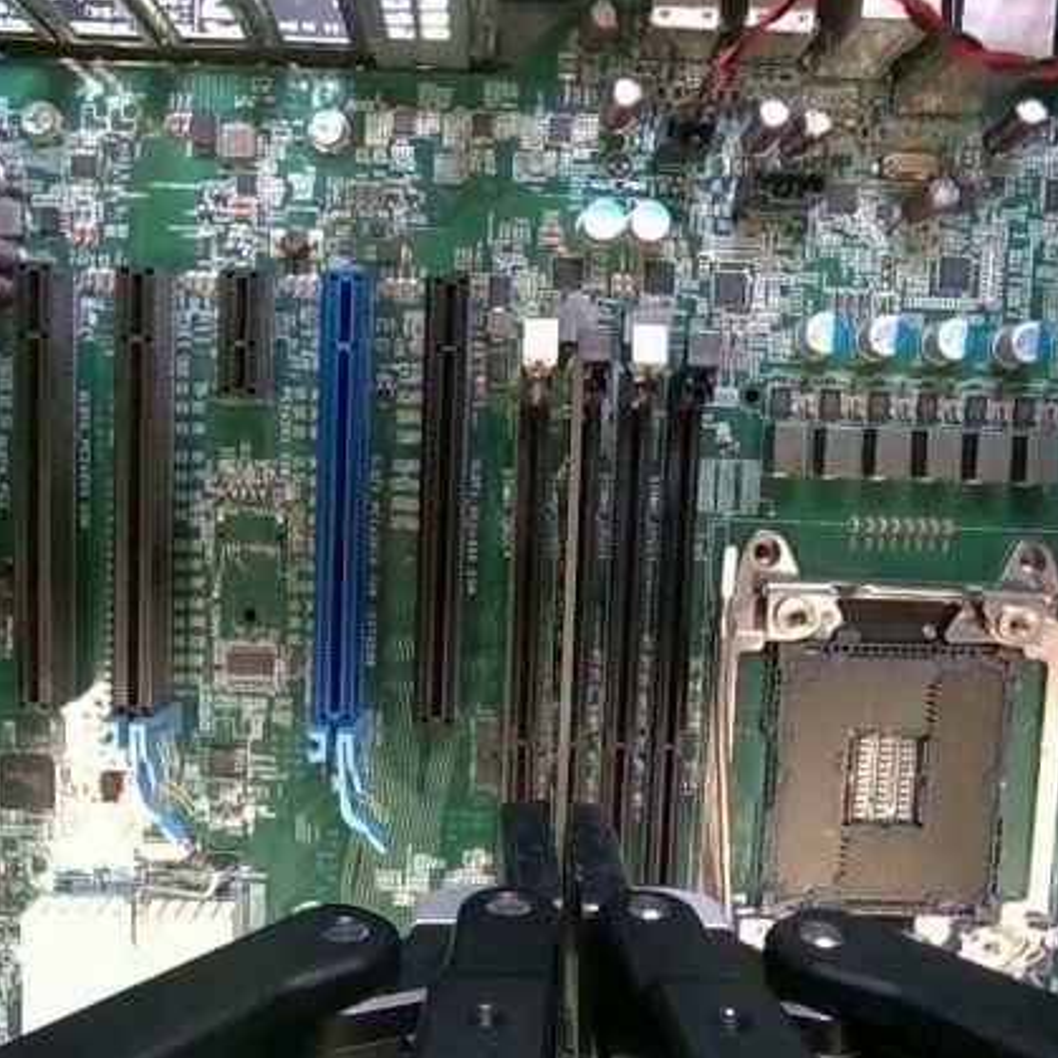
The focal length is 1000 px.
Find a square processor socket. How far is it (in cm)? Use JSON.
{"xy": [890, 736], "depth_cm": 20.9}
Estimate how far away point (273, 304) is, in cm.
20.2
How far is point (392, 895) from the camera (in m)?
0.212
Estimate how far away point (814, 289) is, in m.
0.203
